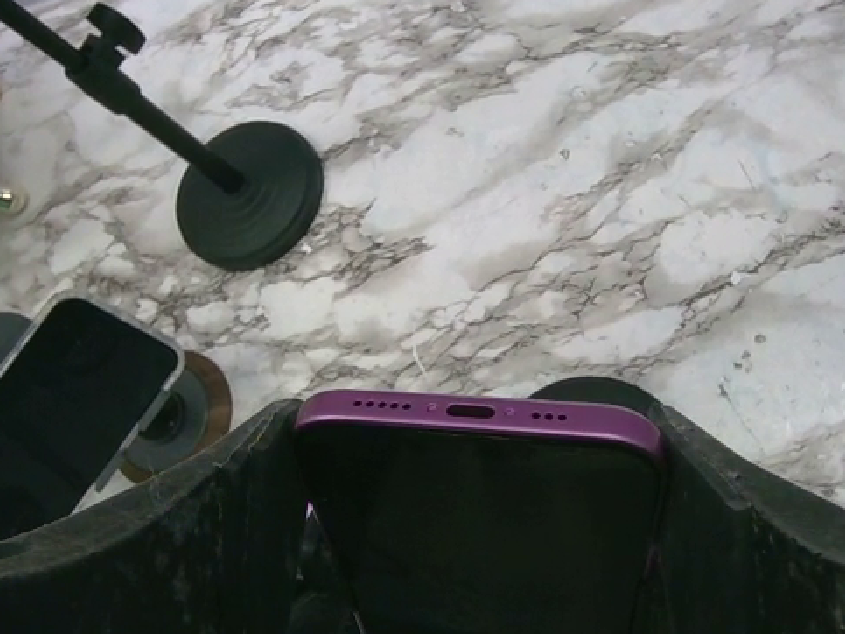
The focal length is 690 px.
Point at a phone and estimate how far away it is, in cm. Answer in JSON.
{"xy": [488, 524], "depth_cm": 13.3}
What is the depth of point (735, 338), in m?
0.379
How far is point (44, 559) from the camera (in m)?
0.070
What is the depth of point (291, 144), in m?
0.477
